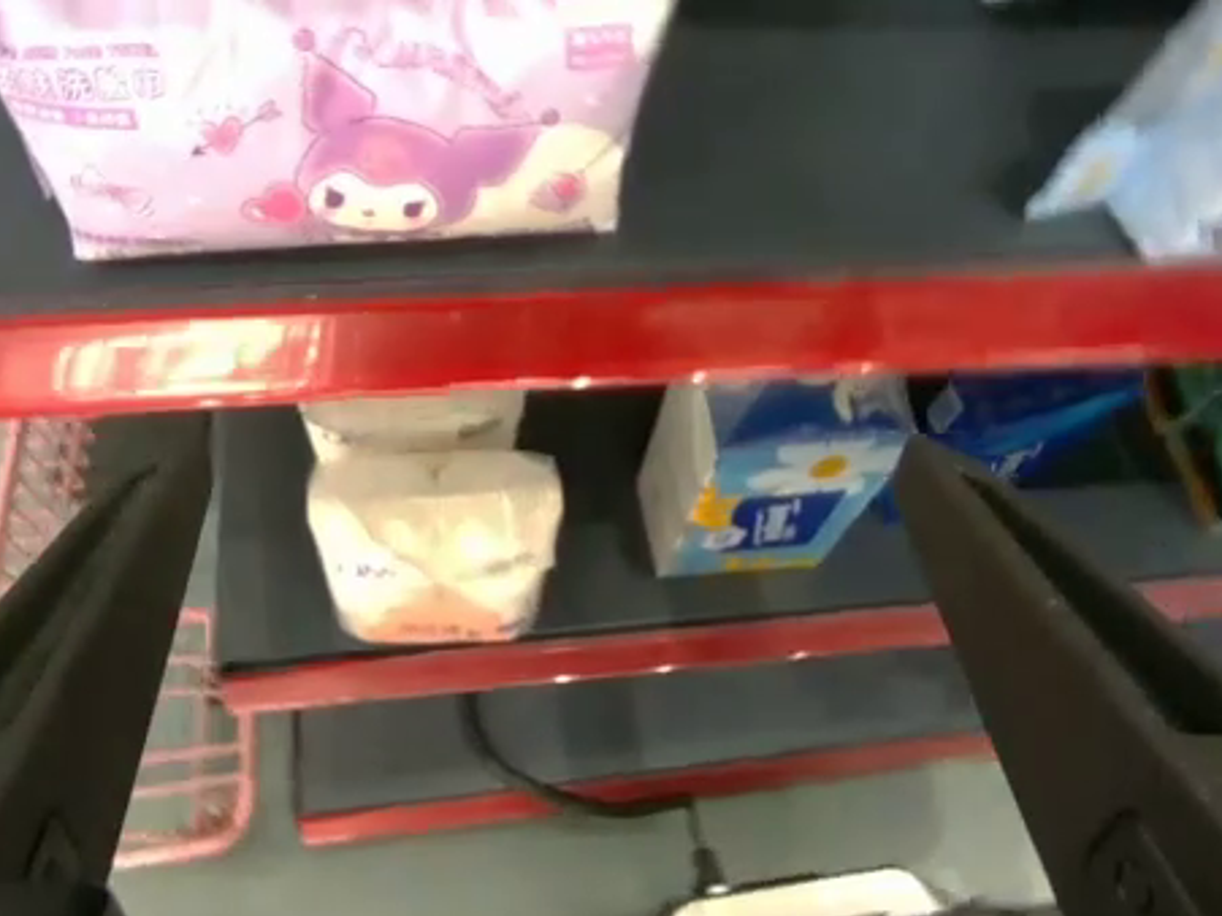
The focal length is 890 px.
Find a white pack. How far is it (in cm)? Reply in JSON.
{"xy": [434, 529], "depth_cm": 58.3}
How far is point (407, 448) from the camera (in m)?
0.611
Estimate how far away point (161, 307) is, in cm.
31.0
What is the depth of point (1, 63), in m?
0.230
